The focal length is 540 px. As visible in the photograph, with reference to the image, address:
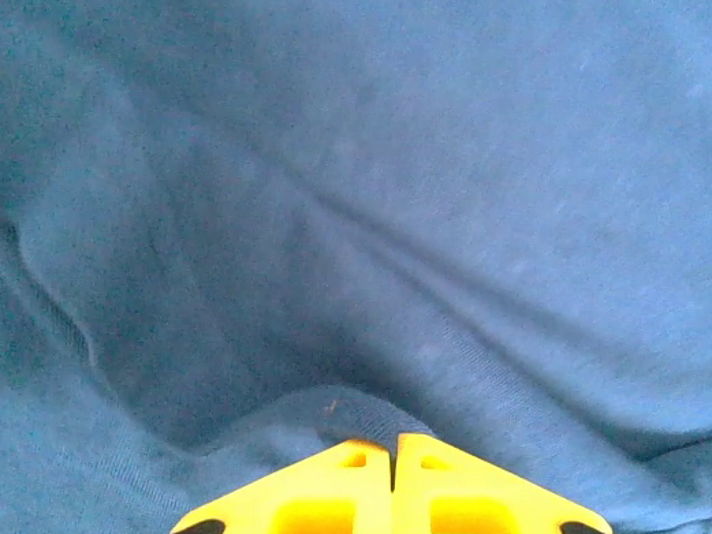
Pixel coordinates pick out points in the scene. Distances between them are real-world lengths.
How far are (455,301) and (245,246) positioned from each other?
5.8 centimetres

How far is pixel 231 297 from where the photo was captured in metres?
0.133

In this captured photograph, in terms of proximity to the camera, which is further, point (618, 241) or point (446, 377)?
point (618, 241)

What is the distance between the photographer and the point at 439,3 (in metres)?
0.138

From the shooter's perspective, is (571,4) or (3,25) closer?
(3,25)

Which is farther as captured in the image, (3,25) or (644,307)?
(644,307)

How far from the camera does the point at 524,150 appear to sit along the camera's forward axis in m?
0.148

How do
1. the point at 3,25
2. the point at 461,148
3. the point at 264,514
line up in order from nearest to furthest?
the point at 264,514
the point at 3,25
the point at 461,148

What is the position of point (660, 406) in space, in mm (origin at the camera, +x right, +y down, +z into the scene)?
(99, 45, 168)

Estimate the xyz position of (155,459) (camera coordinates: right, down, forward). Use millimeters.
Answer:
(-48, 46, 131)

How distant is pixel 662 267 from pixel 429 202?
0.081m

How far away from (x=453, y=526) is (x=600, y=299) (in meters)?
0.109

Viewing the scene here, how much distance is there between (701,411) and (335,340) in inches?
5.14

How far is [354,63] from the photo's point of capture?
0.135 m

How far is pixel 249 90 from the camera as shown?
5.10 inches

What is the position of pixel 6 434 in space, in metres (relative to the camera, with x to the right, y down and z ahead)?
(-0.080, 0.038, 0.125)

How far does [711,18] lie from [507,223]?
0.308ft

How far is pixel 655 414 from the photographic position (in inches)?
6.58

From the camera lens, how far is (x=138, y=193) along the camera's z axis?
0.124 meters

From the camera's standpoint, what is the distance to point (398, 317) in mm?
131

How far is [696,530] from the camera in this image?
15.1 centimetres

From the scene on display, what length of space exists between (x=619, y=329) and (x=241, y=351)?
0.113 m

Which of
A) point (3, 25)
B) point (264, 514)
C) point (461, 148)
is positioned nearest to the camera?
point (264, 514)
